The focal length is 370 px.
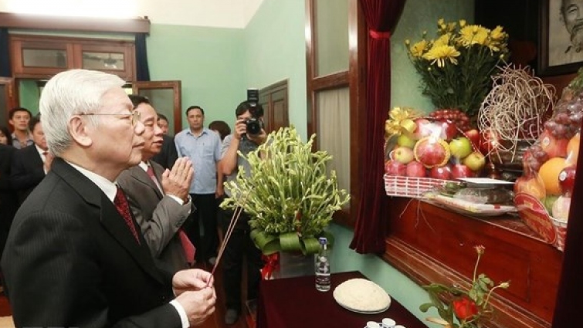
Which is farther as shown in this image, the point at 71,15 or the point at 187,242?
the point at 71,15

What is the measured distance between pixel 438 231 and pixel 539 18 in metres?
0.98

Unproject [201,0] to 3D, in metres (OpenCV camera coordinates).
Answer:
(-1.22, -2.20, 4.85)

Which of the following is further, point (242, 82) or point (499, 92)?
point (242, 82)

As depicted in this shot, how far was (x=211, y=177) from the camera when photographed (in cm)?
396

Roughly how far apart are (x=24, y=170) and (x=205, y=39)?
277cm

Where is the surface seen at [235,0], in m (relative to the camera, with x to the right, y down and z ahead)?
(-0.77, -2.22, 4.92)

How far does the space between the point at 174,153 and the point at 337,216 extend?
7.99ft

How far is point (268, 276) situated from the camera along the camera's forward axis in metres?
1.82

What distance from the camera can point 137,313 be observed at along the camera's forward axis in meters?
0.92

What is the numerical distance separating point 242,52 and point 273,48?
6.11 ft

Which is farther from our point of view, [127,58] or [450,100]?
[127,58]

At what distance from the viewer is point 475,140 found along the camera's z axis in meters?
1.44

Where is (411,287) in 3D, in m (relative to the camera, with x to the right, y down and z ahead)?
(0.46, 0.47, 1.44)

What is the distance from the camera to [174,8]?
4.77m

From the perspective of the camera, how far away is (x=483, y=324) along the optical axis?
1075 millimetres

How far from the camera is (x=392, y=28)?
149 cm

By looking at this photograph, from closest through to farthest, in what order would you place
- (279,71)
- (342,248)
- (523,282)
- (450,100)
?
(523,282)
(450,100)
(342,248)
(279,71)

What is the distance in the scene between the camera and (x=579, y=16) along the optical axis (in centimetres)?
137

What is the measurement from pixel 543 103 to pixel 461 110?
309 mm

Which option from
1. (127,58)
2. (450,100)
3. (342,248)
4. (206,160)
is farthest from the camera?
(127,58)

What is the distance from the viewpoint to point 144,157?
155 centimetres

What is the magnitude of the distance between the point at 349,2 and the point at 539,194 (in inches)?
43.3
